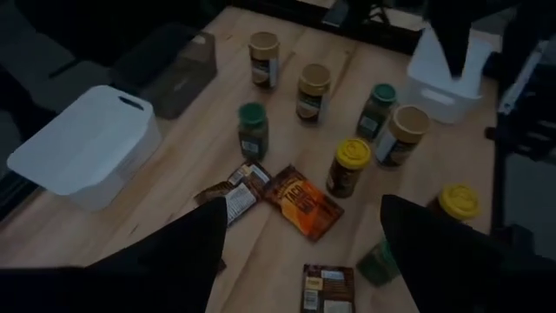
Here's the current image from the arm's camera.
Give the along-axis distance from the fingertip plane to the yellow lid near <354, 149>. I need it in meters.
That'd be 0.288 meters.
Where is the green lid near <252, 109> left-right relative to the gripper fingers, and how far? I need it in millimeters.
Probably 55 millimeters left.
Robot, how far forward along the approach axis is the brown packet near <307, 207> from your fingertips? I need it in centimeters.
Still 30.3 centimeters.
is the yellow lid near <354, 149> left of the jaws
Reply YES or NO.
NO.
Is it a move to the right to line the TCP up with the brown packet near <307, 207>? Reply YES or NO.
YES.
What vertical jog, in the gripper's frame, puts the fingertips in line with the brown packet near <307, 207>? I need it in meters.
It's 0.172 meters down in the gripper's frame.
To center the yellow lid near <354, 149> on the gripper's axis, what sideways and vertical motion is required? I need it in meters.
The gripper should go 0.095 meters right and 0.069 meters down.
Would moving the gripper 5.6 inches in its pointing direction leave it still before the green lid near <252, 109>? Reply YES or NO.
YES.
